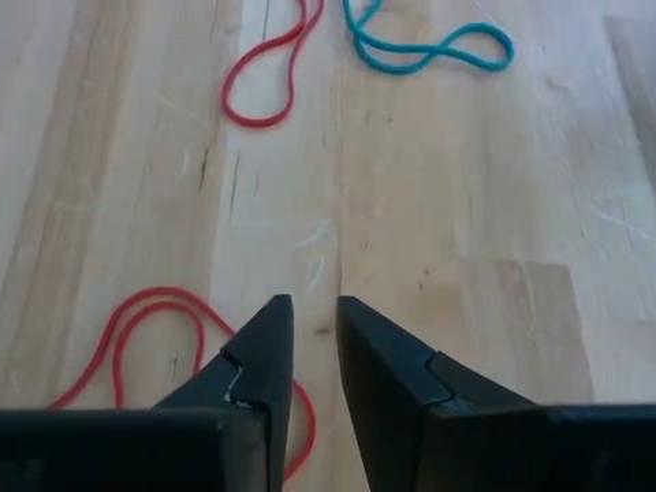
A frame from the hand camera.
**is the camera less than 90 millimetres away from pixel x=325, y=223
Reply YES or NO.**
NO.

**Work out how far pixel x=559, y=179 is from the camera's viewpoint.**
About 192 millimetres.

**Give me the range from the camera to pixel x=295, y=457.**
About 136 millimetres.

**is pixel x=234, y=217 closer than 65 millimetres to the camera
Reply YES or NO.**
NO.

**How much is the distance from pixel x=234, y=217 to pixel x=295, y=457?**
About 83 millimetres.

